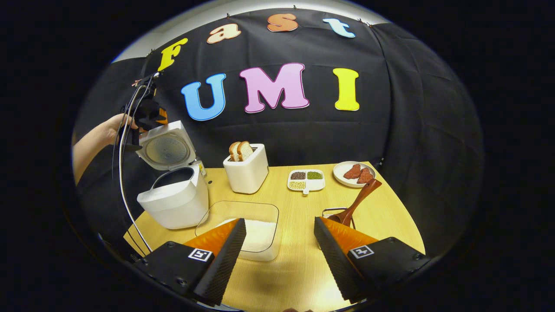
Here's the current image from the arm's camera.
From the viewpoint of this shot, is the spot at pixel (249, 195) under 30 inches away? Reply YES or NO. YES.
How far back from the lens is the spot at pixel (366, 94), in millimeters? 639 millimeters.
